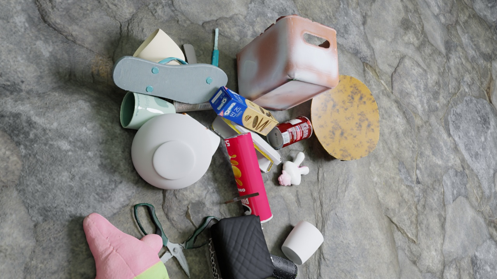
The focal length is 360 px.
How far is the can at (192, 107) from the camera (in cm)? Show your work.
Edges: (173, 106), (212, 107)
True size: about 9.6 cm
Size in pixels = sqrt((212 - 173)^2 + (107 - 106)^2) = 39 px
Depth = focal length * true size / size in pixels = 360 * 9.6 / 39 = 88.6 cm
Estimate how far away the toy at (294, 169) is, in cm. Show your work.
Edges: (304, 154), (280, 184)
True size: about 11.2 cm
Size in pixels = sqrt((304 - 280)^2 + (184 - 154)^2) = 38 px
Depth = focal length * true size / size in pixels = 360 * 11.2 / 38 = 106.1 cm
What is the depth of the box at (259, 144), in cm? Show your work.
Edges: (217, 115), (276, 165)
True size: about 20.5 cm
Size in pixels = sqrt((276 - 217)^2 + (165 - 115)^2) = 77 px
Depth = focal length * true size / size in pixels = 360 * 20.5 / 77 = 95.8 cm
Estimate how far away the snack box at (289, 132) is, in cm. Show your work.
Edges: (267, 140), (311, 123)
True size: about 13.5 cm
Size in pixels = sqrt((311 - 267)^2 + (140 - 123)^2) = 47 px
Depth = focal length * true size / size in pixels = 360 * 13.5 / 47 = 103.4 cm
